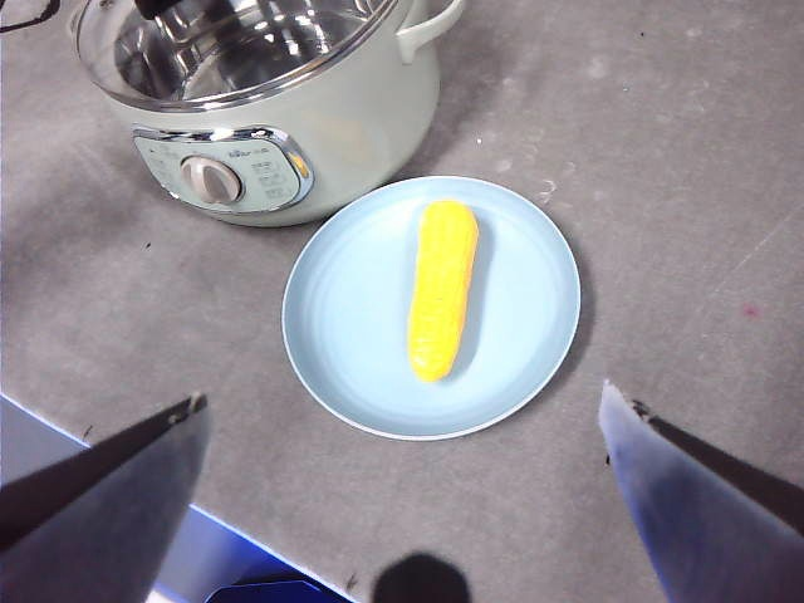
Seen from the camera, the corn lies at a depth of 36.0 cm.
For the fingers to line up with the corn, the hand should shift 2.0 cm right.
